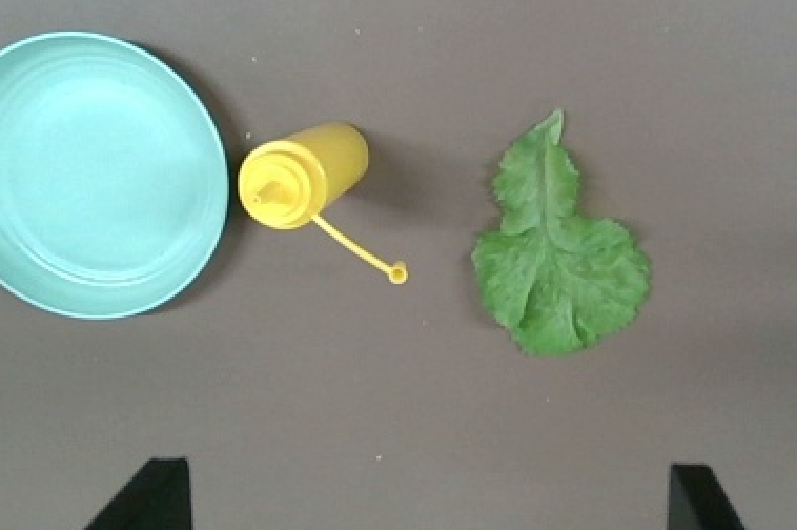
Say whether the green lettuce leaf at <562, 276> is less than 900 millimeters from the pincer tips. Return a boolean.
True
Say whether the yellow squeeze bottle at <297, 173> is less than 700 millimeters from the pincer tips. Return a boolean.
True
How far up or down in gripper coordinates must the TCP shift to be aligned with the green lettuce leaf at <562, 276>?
Down: 49 millimeters
